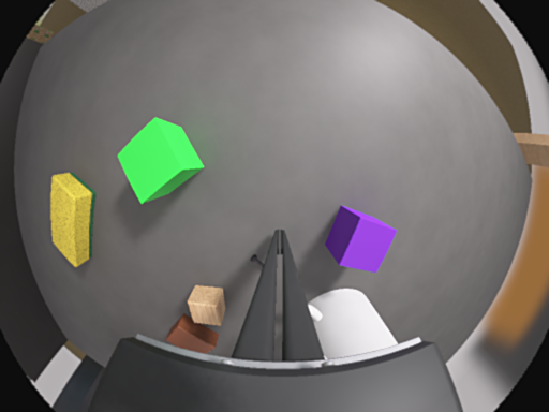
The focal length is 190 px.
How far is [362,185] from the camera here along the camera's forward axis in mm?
153

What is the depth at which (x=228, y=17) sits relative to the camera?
0.361ft

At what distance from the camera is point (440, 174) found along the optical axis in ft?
0.504

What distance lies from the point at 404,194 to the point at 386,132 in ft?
0.212

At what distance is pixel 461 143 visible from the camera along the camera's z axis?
0.477 feet

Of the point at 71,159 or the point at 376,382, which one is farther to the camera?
the point at 71,159

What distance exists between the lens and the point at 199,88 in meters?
0.128

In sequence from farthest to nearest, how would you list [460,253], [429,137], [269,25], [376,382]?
[460,253]
[429,137]
[269,25]
[376,382]

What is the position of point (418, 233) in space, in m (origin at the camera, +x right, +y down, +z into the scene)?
(0.165, 0.031, 0.168)

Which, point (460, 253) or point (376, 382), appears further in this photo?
point (460, 253)

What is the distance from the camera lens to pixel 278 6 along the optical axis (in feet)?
0.356

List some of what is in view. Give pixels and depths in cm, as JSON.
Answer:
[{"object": "block", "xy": [359, 239], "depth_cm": 12.2}, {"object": "cube", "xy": [207, 305], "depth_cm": 14.2}, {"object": "sponge", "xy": [73, 217], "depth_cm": 11.2}]

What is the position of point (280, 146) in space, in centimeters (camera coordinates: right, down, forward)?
(0.5, -4.7, 14.3)

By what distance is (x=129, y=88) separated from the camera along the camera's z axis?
120 millimetres

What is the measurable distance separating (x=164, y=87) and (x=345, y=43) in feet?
0.571

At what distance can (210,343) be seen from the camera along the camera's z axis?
16.4 cm

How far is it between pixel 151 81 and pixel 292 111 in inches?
5.41

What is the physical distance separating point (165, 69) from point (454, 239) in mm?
402
